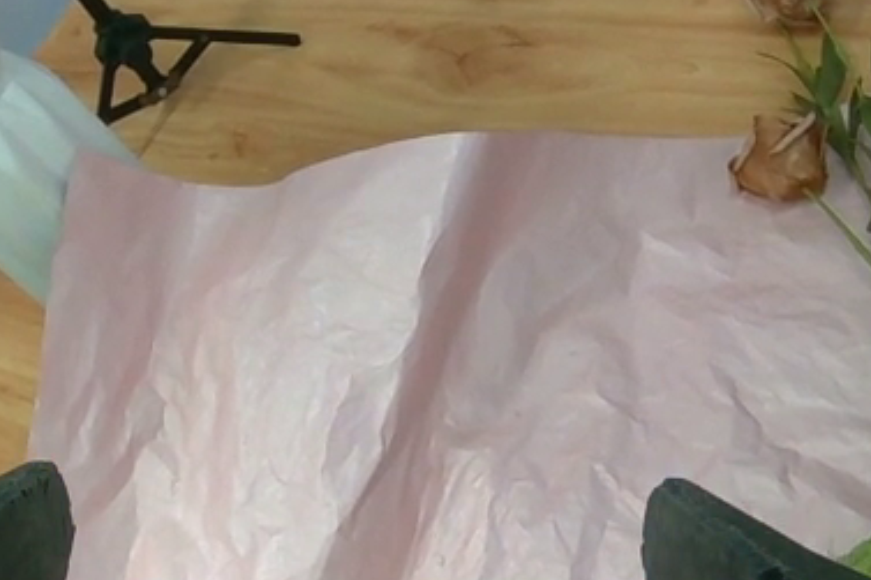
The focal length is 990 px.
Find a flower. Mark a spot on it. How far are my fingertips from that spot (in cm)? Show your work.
Where the fingertips would meet: at (352, 489), depth ≈ 14.9 cm
Flower: at (779, 172), depth ≈ 44.7 cm
Forward = object depth − fingertip depth = 44.7 − 14.9 = 29.8 cm
Right of the fingertips ≈ 18.1 cm
Down from the fingertips ≈ -10.7 cm
Total distance = √(forward² + right² + down²) = √(29.8² + 18.1² + (-10.7)²) = 36.5 cm
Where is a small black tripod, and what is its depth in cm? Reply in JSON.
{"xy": [125, 40], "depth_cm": 66.0}
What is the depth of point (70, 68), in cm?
80.8
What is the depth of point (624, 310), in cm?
46.5
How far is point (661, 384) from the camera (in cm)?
44.0
